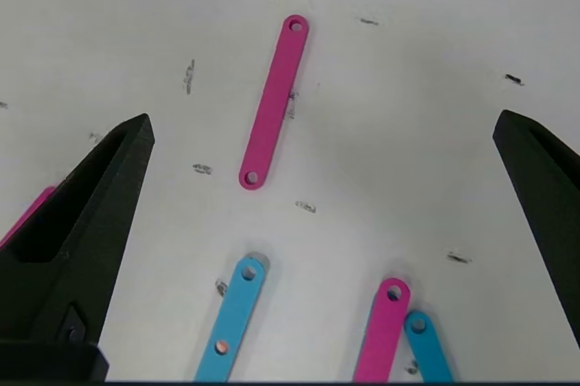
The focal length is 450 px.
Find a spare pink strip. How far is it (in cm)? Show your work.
Pixel: (273, 101)
Edge pixels: (249, 189), (298, 15)
Size in the image = √((298 − 249)² + (189 − 15)²) = 181 px
True size ≈ 12.9 cm
Depth = focal length × true size / size in the image = 450 × 12.9 / 181 = 32.1 cm
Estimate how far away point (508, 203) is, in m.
0.292
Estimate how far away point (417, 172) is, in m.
0.301
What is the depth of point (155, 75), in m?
0.331
